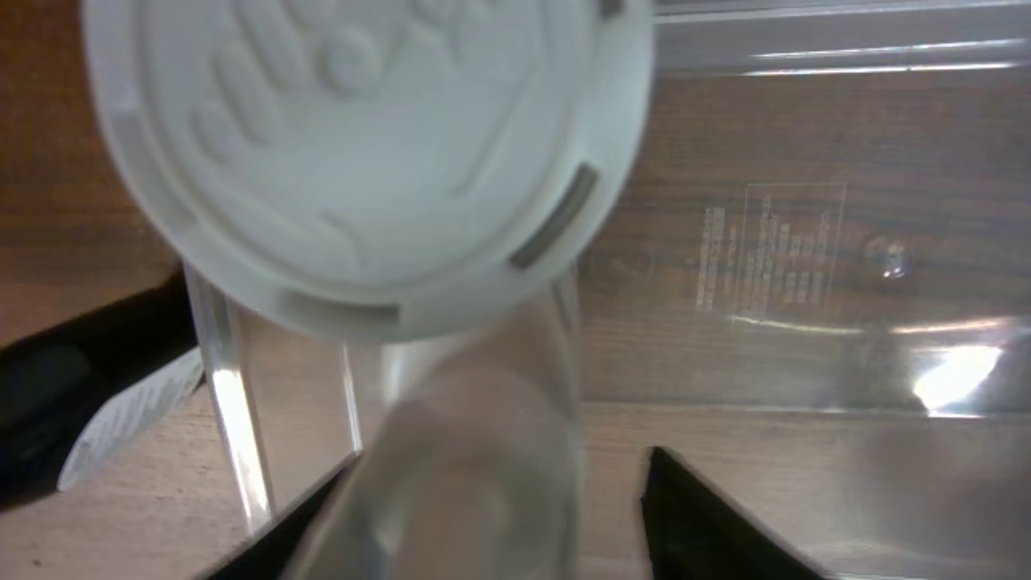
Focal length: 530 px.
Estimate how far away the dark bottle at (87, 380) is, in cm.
15.6
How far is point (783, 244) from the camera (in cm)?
16.7
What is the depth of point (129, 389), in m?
0.153
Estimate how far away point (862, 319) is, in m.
0.172
